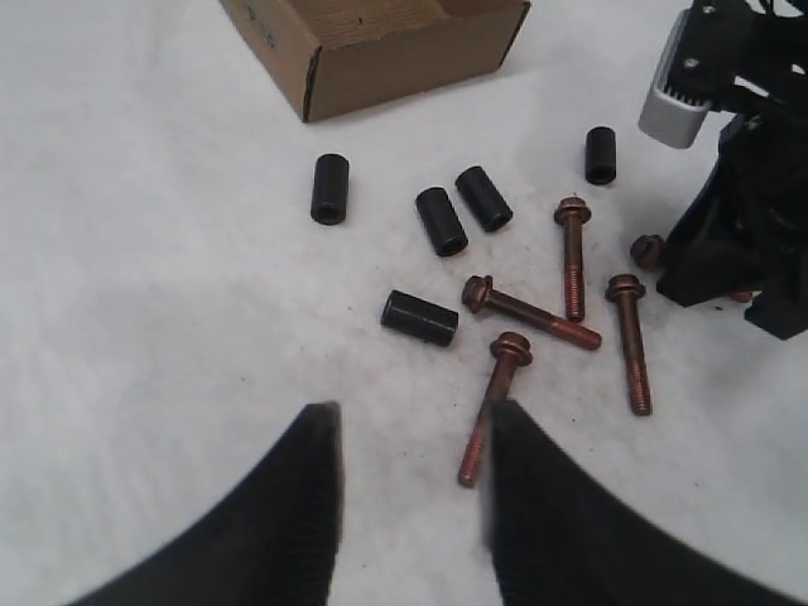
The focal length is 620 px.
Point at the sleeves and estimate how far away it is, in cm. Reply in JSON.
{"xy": [439, 221], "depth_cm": 31.7}
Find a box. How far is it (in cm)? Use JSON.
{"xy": [380, 51], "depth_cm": 33.3}
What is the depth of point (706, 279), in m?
0.315
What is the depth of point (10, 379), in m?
0.241
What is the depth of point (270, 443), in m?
0.252
